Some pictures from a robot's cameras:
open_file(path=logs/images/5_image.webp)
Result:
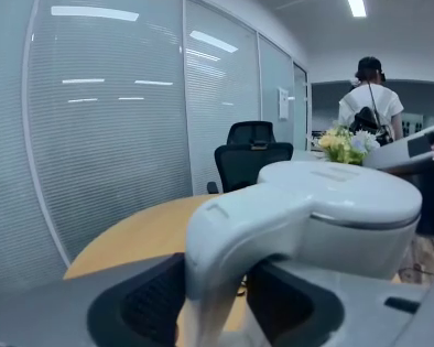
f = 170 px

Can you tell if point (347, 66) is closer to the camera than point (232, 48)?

no

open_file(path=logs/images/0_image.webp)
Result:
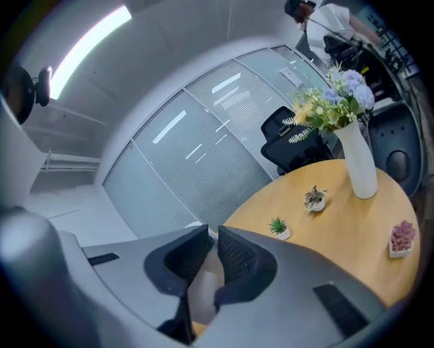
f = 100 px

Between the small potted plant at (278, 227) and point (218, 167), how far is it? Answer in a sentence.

As the crow flies, point (218, 167) to the small potted plant at (278, 227) is 99.7 centimeters.

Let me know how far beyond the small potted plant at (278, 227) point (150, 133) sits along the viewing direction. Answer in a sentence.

The depth offset of point (150, 133) relative to the small potted plant at (278, 227) is 96.3 centimeters.

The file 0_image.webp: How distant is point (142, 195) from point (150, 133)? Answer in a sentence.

The actual distance between point (150, 133) and point (142, 195) is close to 89.6 centimeters.

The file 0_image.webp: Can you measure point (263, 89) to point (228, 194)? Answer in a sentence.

Point (263, 89) and point (228, 194) are 165.4 centimeters apart.

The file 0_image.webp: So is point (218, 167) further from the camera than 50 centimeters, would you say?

yes

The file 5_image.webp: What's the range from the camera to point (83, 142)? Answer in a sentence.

Point (83, 142) lies at roughly 81.8 centimeters from the camera.

